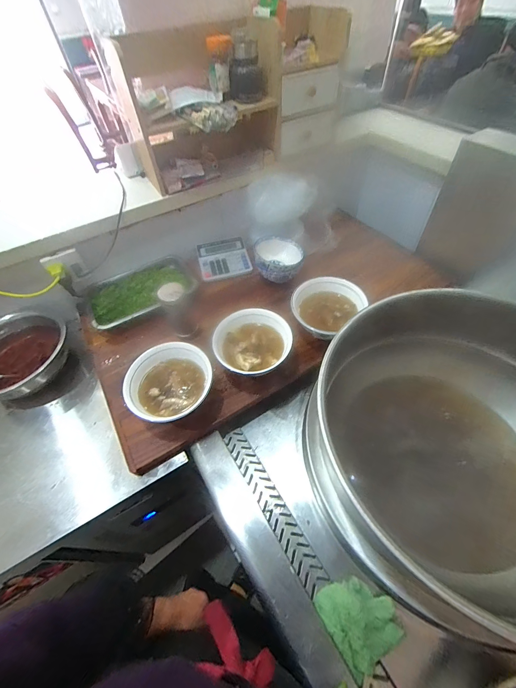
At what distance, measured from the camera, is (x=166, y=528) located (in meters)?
0.917

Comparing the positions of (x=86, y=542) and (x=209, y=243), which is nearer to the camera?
(x=86, y=542)

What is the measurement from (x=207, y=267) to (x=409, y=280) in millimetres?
604

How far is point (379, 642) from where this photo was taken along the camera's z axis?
0.458 meters

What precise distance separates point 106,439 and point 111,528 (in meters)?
0.225

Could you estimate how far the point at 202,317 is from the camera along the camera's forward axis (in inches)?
31.19

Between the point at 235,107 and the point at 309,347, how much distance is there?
0.630 m

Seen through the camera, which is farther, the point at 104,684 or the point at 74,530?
the point at 74,530

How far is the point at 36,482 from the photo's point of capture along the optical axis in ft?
2.050

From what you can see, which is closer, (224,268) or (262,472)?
(262,472)

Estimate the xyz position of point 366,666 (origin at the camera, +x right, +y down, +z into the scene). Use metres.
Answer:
(0.168, 0.500, 0.447)

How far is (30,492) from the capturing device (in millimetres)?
613

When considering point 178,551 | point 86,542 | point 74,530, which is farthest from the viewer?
point 178,551

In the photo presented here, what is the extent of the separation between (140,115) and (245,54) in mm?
318

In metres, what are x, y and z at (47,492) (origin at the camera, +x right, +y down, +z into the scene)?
(-0.440, 0.312, 0.605)

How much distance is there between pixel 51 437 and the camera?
2.261 ft

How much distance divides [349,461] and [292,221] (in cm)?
72.4

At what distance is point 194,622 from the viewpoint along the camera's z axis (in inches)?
17.39

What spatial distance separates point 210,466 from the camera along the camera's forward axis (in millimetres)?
627

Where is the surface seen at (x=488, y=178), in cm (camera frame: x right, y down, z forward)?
(76.2, -54.6, 95.6)

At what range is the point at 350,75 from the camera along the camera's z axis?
104.8 cm

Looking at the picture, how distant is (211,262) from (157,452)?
57.8 centimetres

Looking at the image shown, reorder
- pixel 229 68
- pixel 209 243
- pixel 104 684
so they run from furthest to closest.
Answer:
1. pixel 209 243
2. pixel 229 68
3. pixel 104 684
